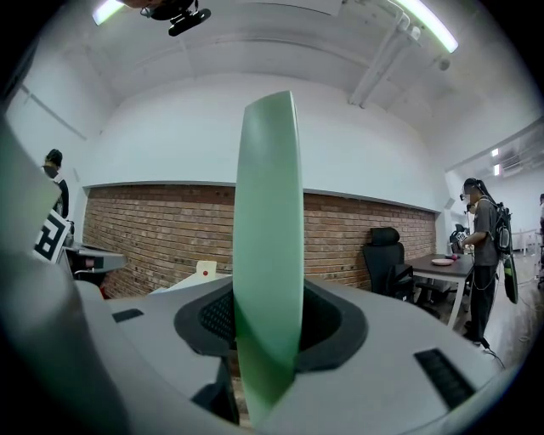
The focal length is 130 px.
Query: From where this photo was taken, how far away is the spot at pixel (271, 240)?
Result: The depth is 8.4 centimeters.
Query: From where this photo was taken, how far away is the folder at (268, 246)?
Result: The depth is 8.4 centimeters.
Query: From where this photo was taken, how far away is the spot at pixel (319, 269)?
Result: The depth is 100.2 centimeters.
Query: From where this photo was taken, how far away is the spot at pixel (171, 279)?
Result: The depth is 86.1 centimeters.
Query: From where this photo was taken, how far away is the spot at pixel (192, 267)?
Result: The depth is 90.3 centimeters.
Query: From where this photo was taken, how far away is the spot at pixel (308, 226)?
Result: The depth is 105.5 centimeters.
